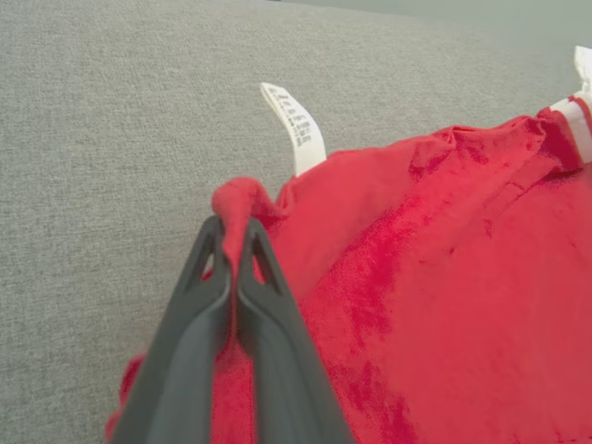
1. Hey, which is nearer the camera, the surface at 587,440 or the surface at 34,202?
The surface at 34,202
2. Tell me how far into the scene the surface at 345,355 sits, measured from the camera.
185 millimetres
3. I want the one farther from the camera, the surface at 20,229 or the surface at 96,58.
The surface at 96,58
4. If I'm looking through this camera, how far away is the surface at 470,229?
255 millimetres
5. What's the camera's distance to the surface at 378,33?
396 millimetres
6. Estimate the real-world distance between the surface at 345,355 and the surface at 34,202.
149 millimetres
7. Please compute the straight-line distance between the surface at 587,440 and the surface at 96,58.
320 millimetres
